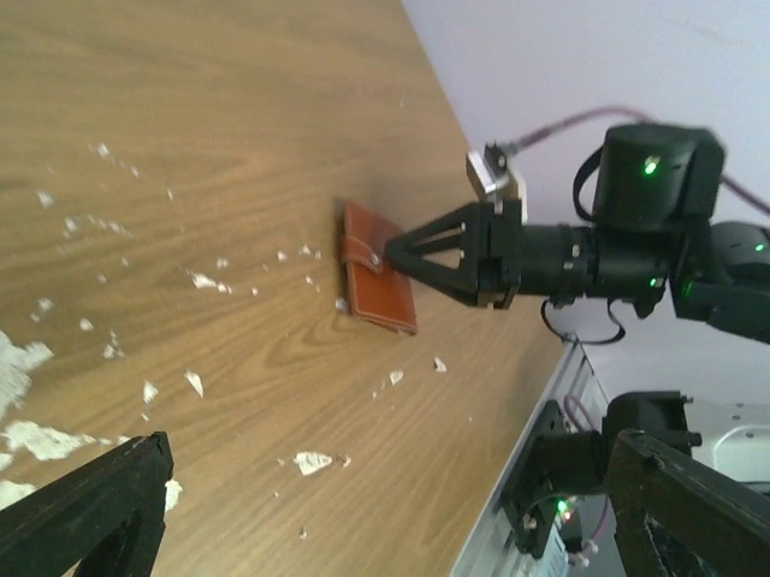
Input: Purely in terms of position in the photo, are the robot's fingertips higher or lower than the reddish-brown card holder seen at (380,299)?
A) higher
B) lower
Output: B
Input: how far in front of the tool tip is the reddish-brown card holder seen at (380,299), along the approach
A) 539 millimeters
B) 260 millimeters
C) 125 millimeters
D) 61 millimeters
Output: B
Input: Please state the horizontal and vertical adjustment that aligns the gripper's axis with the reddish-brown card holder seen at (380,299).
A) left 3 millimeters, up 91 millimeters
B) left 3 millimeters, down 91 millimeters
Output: B
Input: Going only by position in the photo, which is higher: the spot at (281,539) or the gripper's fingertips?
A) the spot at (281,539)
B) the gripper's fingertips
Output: B
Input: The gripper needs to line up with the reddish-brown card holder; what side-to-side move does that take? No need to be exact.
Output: Left 3 millimeters.
